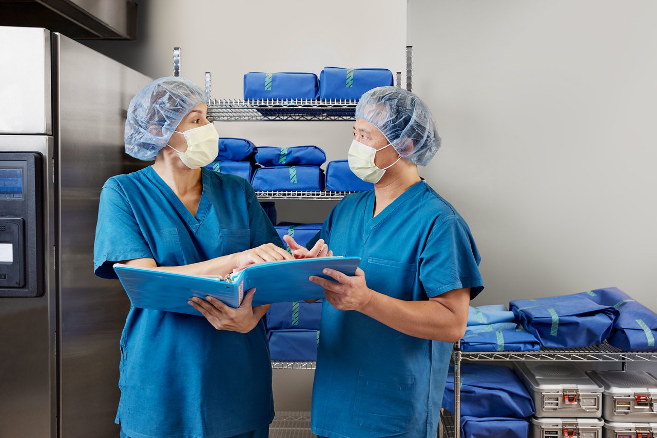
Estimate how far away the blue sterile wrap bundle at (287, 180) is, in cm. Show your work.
Edges: (251, 178), (323, 178)
Physical size ≈ 34.6 cm
Apparent size = 323 - 251 = 72 px
Focal length ≈ 500 px
Depth = focal length · physical size / apparent size = 500 · 34.6 / 72 = 240.3 cm
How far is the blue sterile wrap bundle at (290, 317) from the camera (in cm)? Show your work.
Edges: (266, 316), (321, 316)
Physical size ≈ 26.7 cm
Apparent size = 321 - 266 = 55 px
Depth = focal length · physical size / apparent size = 500 · 26.7 / 55 = 242.7 cm
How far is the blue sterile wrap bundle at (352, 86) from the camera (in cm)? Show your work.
Edges: (320, 83), (394, 84)
Physical size ≈ 34.6 cm
Apparent size = √((394 - 320)² + (84 - 83)²) = 74 px
Depth = focal length · physical size / apparent size = 500 · 34.6 / 74 = 233.8 cm
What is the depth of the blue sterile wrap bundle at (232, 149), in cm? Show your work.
Edges: (218, 149), (254, 150)
Physical size ≈ 17.5 cm
Apparent size = √((254 - 218)² + (150 - 149)²) = 36 px
Depth = focal length · physical size / apparent size = 500 · 17.5 / 36 = 243.1 cm
